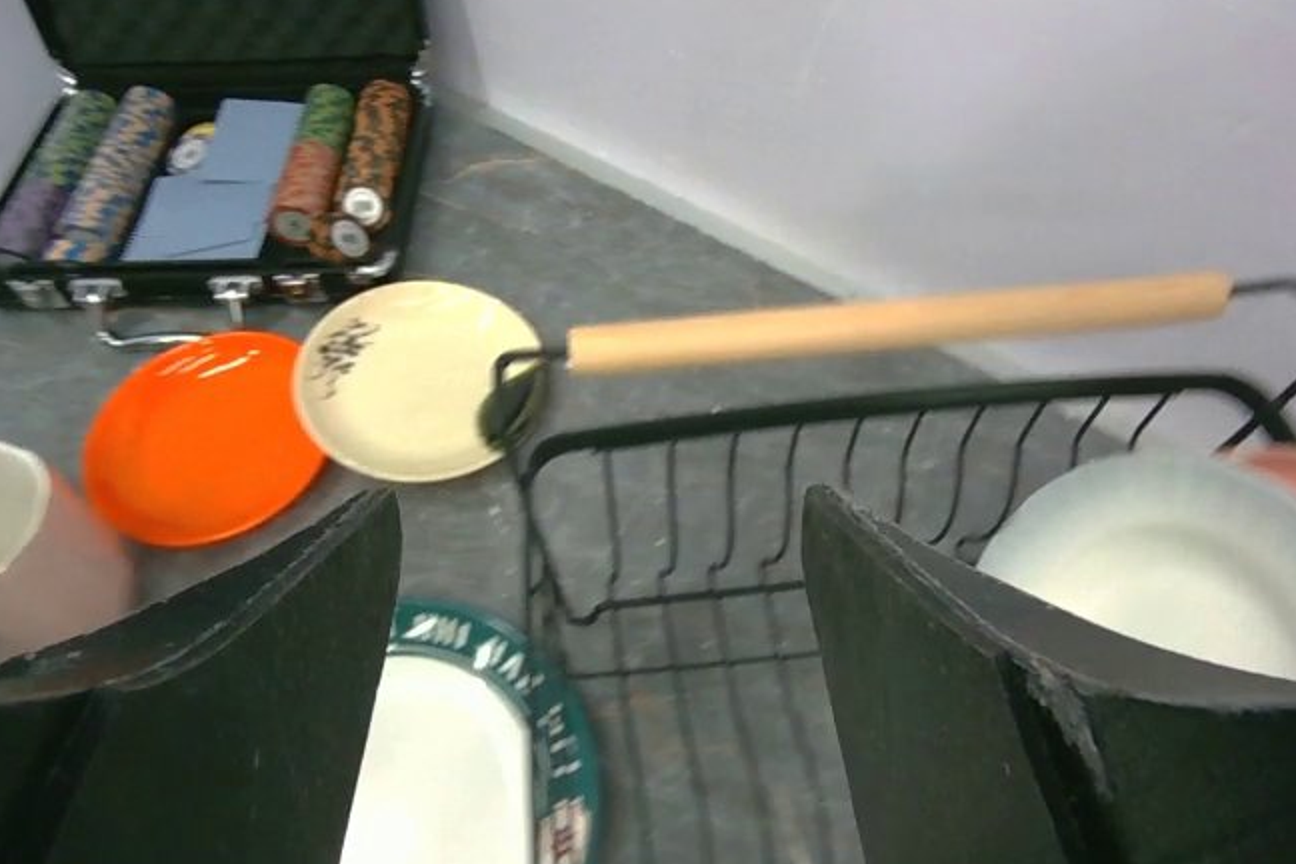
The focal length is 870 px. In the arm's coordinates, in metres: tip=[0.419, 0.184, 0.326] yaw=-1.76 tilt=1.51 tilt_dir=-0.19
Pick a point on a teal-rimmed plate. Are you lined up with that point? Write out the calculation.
Teal-rimmed plate: at (481, 781)
Going straight down, the gripper lands at: (610, 832)
Error right in the image ≈ -0.062 m
Error up in the image ≈ 0.021 m
Image right, in the arm's axes = (cos(yaw), sin(yaw)) = (cos(-1.76), sin(-1.76)) = (-0.188, -0.982)
Image up, in the arm's axes = (-sin(yaw), cos(yaw)) = (0.982, -0.188)
Move = error right × image right + error up × image up = -0.062 × (-0.188, -0.982) + 0.021 × (0.982, -0.188) = (0.032, 0.057) m
Goal = tip + move = (0.419, 0.184) + (0.032, 0.057) = (0.451, 0.241) m
Length of the move = √(0.032² + 0.057²) = 0.065 m
Lined up (within 0.02 m)? 0.065 ≥ 0.02, so no
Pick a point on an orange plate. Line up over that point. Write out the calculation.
Orange plate: at (205, 457)
Going straight down, the gripper lands at: (610, 832)
Error right in the image ≈ -0.246 m
Error up in the image ≈ 0.204 m
Image right, in the arm's axes = (cos(yaw), sin(yaw)) = (cos(-1.76), sin(-1.76)) = (-0.188, -0.982)
Image up, in the arm's axes = (-sin(yaw), cos(yaw)) = (0.982, -0.188)
Move = error right × image right + error up × image up = -0.246 × (-0.188, -0.982) + 0.204 × (0.982, -0.188) = (0.247, 0.203) m
Goal = tip + move = (0.419, 0.184) + (0.247, 0.203) = (0.666, 0.387) m
Length of the move = √(0.247² + 0.203²) = 0.320 m
Lined up already (within 0.02 m)? 0.320 ≥ 0.02, so no
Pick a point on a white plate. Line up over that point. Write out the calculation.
White plate: at (1159, 543)
Going straight down, the gripper lands at: (610, 832)
Error right in the image ≈ 0.225 m
Error up in the image ≈ 0.087 m
Image right, in the arm's axes = (cos(yaw), sin(yaw)) = (cos(-1.76), sin(-1.76)) = (-0.188, -0.982)
Image up, in the arm's axes = (-sin(yaw), cos(yaw)) = (0.982, -0.188)
Move = error right × image right + error up × image up = 0.225 × (-0.188, -0.982) + 0.087 × (0.982, -0.188) = (0.043, -0.237) m
Goal = tip + move = (0.419, 0.184) + (0.043, -0.237) = (0.462, -0.053) m
Length of the move = √(0.043² + (-0.237)²) = 0.241 m
Lined up already (within 0.02 m)? 0.241 ≥ 0.02, so no
